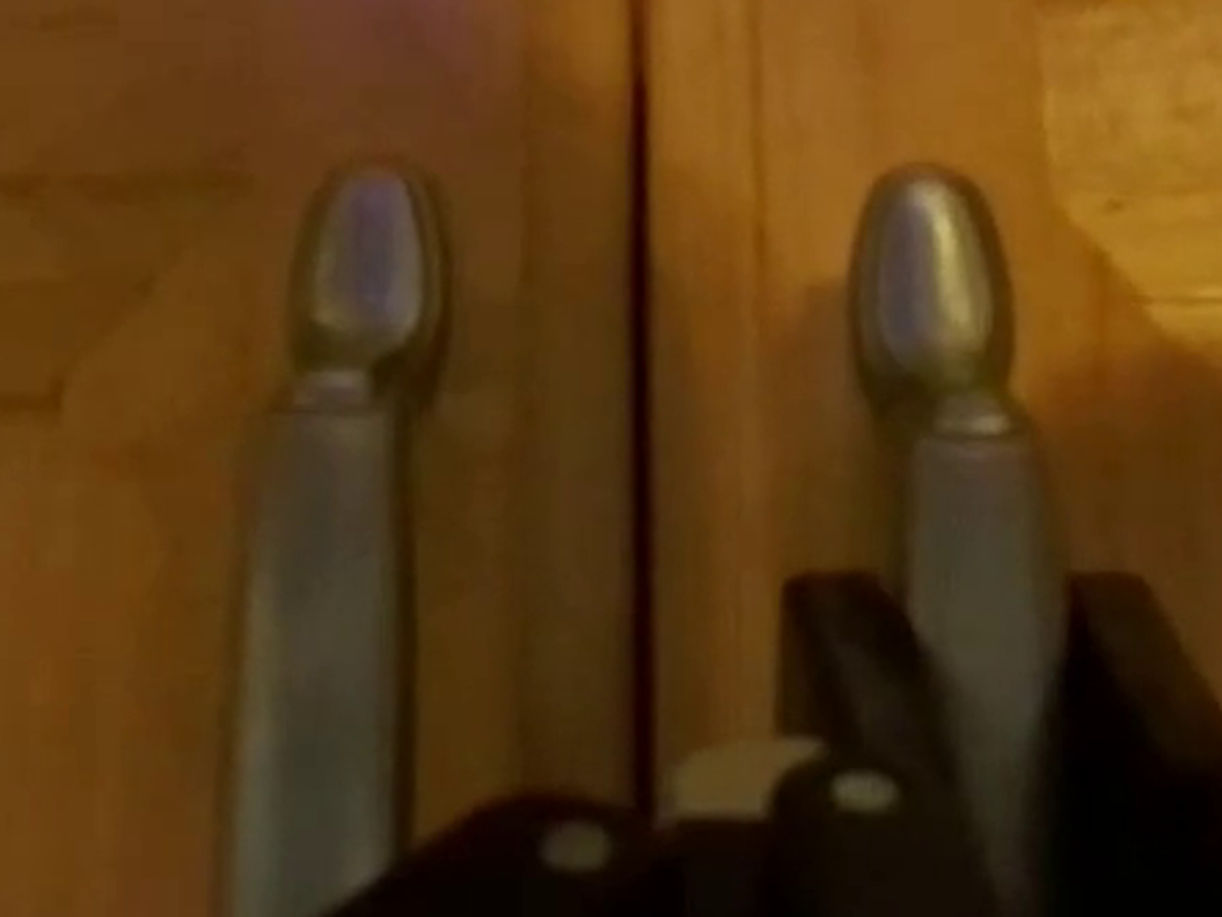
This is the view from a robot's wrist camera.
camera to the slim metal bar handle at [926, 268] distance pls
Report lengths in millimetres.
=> 181 millimetres from the camera.
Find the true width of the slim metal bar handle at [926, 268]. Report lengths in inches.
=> The slim metal bar handle at [926, 268]: about 0.5 inches.
